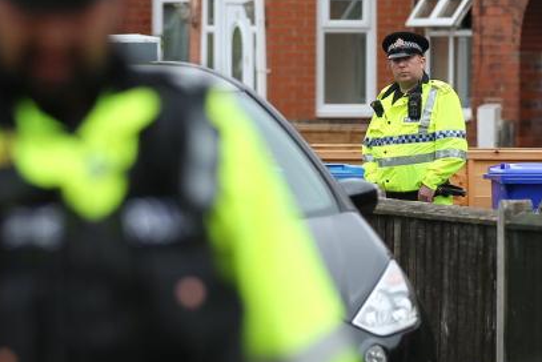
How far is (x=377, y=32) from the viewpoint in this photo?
2923 centimetres

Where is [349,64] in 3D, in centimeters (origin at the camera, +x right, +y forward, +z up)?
(94, 2974, 140)

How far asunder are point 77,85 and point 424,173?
10.4 metres

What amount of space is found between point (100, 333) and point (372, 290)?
5.19 metres

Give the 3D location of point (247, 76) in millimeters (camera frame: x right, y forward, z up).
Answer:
(-286, 29844, 1254)

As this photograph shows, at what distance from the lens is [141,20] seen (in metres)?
33.3

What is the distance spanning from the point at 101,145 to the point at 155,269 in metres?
0.21

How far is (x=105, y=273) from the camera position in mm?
3677

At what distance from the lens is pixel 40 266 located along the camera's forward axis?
145 inches

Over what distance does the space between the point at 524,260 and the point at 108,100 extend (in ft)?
23.3

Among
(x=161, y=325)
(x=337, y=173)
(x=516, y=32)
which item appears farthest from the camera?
(x=516, y=32)

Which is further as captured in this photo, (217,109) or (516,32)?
(516,32)

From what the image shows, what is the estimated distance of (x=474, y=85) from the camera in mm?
27368

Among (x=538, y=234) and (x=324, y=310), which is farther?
(x=538, y=234)

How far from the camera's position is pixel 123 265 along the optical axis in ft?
12.1

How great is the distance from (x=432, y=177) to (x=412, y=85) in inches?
24.1

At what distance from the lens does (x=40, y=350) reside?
12.0 ft

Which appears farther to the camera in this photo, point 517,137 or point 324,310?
point 517,137

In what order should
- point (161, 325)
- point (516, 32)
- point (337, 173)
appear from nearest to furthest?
point (161, 325)
point (337, 173)
point (516, 32)

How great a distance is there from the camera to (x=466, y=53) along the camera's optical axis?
2805cm

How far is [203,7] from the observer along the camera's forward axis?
1206 inches

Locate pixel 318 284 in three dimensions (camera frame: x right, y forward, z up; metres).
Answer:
(0.08, 3.98, -0.17)

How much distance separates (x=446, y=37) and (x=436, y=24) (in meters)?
0.53
